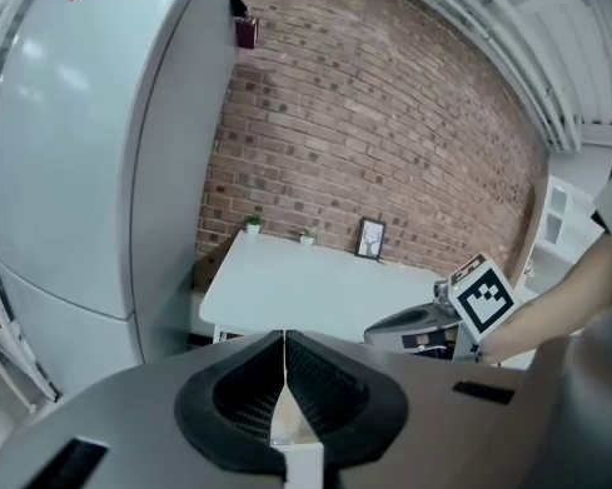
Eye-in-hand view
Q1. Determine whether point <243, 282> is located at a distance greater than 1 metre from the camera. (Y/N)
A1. N.

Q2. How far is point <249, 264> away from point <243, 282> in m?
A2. 0.107

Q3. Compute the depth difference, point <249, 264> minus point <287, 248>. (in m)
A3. -0.236

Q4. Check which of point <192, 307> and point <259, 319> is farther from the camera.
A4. point <192, 307>

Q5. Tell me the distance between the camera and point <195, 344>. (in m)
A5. 0.919

